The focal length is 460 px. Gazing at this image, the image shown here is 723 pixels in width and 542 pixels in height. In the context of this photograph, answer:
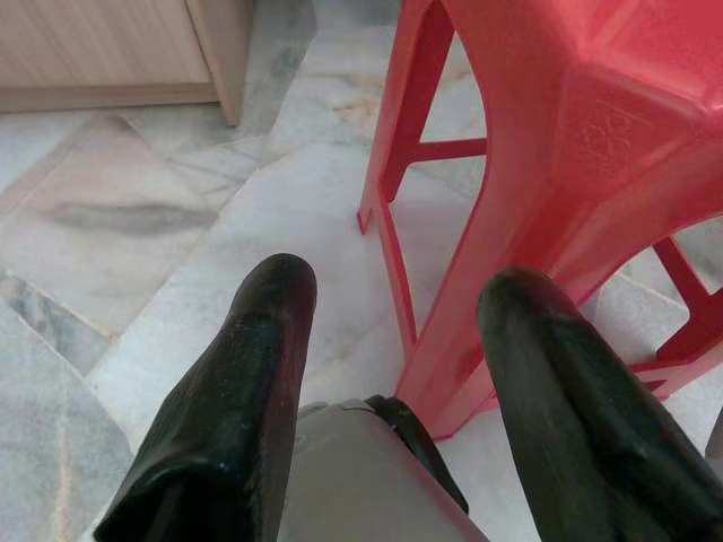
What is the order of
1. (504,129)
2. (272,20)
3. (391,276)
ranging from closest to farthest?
(504,129) → (391,276) → (272,20)

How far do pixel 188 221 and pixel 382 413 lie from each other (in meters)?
0.564

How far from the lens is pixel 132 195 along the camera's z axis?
71.6cm

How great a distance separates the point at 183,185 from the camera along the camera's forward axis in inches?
28.55

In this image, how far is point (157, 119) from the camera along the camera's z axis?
79.7cm

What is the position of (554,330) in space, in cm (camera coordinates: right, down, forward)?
(3.0, 1.0, 7.3)

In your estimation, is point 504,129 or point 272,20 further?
point 272,20

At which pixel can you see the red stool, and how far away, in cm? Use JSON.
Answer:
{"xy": [588, 168], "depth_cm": 17.9}

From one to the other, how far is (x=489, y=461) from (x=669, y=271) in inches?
11.76

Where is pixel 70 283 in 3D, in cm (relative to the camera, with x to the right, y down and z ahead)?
(-40.9, 2.4, 63.9)

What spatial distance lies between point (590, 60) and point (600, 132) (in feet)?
0.087

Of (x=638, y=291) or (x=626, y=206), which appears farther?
(x=638, y=291)

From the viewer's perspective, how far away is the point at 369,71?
33.57 inches

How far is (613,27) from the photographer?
17.2 cm

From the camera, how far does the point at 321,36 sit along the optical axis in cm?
89.7

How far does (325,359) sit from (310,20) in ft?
2.297

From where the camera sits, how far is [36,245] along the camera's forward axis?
0.671 meters

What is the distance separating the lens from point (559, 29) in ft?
0.585
